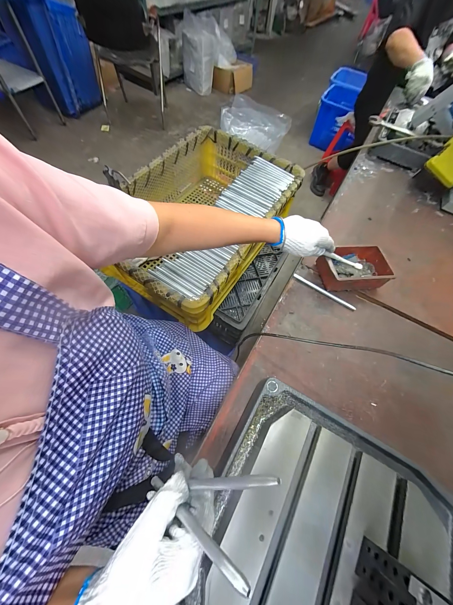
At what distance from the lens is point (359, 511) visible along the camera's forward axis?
25.5 cm

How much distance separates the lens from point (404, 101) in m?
0.919

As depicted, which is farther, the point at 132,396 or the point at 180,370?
the point at 180,370

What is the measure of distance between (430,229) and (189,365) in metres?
0.758

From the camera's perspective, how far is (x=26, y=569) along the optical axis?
16.5 cm

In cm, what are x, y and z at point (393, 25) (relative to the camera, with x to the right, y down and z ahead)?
(79.2, -131.3, 101.0)

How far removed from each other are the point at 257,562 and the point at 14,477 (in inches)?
9.84

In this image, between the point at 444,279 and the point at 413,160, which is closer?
the point at 444,279

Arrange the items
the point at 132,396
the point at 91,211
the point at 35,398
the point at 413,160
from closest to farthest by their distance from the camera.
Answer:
1. the point at 35,398
2. the point at 91,211
3. the point at 132,396
4. the point at 413,160

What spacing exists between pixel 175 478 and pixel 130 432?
74 mm

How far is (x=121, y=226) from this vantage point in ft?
0.763

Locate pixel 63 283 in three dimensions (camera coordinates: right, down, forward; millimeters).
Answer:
(-142, -17, 186)

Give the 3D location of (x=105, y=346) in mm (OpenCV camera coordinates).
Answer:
(-129, 47, 228)

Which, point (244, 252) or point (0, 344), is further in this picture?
point (244, 252)

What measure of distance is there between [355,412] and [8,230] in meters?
0.500

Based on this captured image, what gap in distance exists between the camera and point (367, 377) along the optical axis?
1.320 feet

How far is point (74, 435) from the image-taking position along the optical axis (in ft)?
0.655

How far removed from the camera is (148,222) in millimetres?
269

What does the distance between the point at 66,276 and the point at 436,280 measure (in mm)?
724

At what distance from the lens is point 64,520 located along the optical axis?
0.187 m

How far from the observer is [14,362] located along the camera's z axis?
6.40 inches

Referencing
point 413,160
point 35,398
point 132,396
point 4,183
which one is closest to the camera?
point 4,183

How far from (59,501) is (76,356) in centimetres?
11.9
